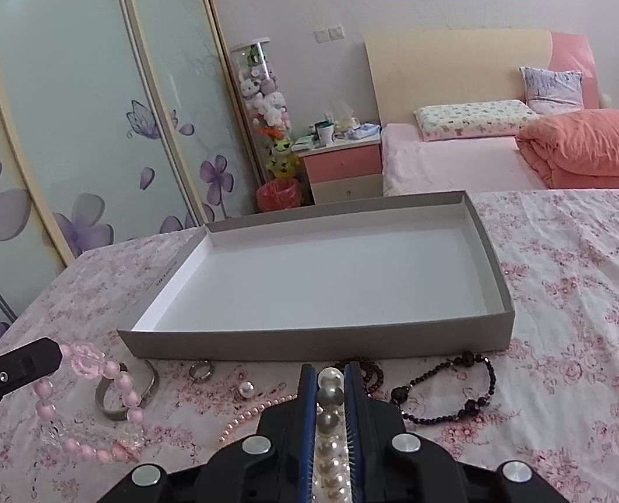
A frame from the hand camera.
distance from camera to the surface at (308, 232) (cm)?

About 42.8 cm

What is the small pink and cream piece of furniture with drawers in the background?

Nightstand

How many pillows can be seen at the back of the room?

There are two pillows.

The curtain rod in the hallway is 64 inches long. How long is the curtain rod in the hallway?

64 inches

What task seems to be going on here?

Jewelry is being picked up, probably to put it in the box.

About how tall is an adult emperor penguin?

About 1.1 metres

